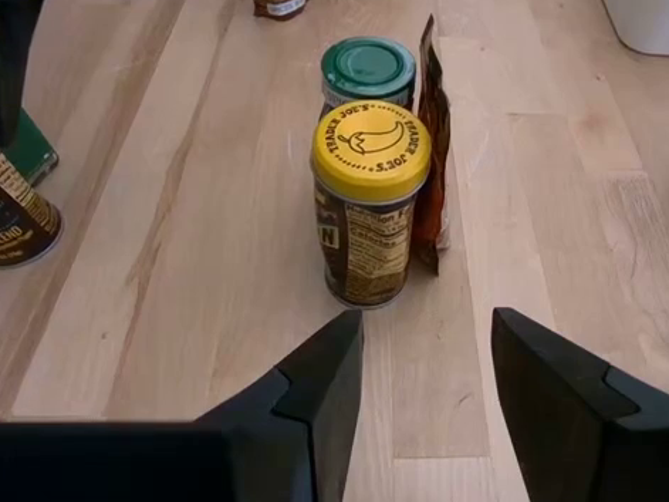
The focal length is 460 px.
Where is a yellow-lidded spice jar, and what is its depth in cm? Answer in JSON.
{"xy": [372, 141], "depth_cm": 18.2}
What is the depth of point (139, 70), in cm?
36.4
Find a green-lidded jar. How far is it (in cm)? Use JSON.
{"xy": [367, 63], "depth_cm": 21.3}
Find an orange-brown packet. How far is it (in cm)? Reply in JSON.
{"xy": [429, 222], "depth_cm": 22.2}
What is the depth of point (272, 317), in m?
0.255
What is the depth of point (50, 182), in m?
0.298
